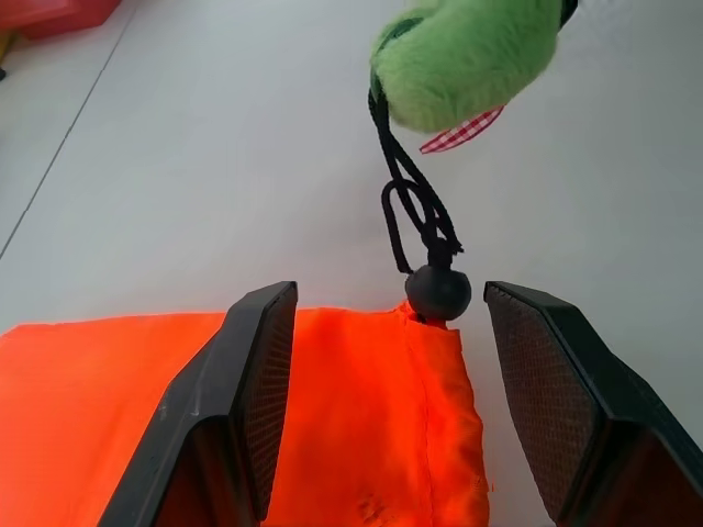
depth of the round toggle
Measure in centimeters. Roughly is fine.
Answer:
11 cm
Let me know whether the round toggle exceeds 3 cm in width. Answer yes or no.
Answer:
no
